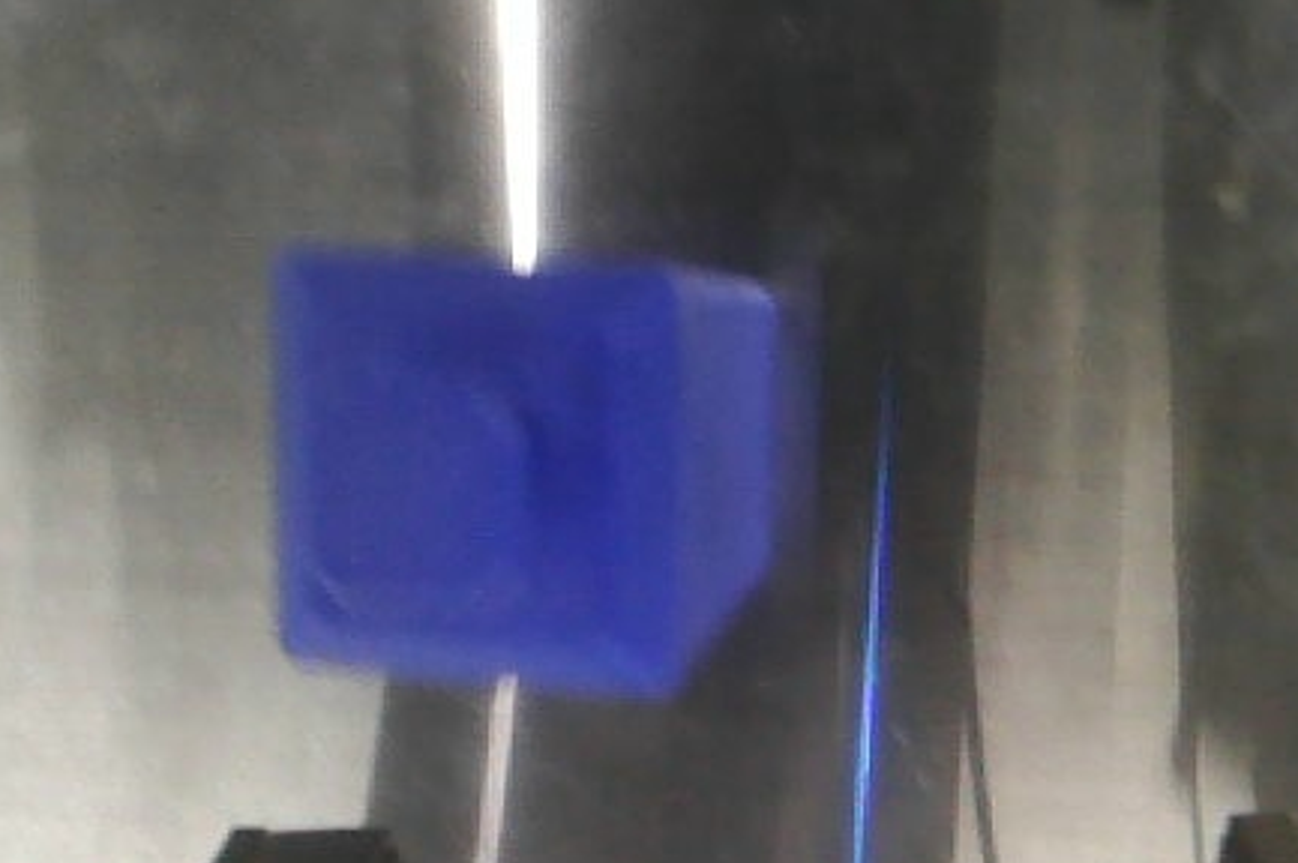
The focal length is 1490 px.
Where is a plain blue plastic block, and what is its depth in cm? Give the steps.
Pixel: (538, 462)
Endpoints: (515, 672), (536, 277)
Apparent size = √((536 - 515)² + (672 - 277)²) = 396 px
Actual size ≈ 4.2 cm
Distance = focal length · actual size / apparent size = 1490 · 4.2 / 396 = 15.8 cm
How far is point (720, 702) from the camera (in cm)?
23.5
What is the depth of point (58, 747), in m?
0.248
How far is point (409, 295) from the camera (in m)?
0.156
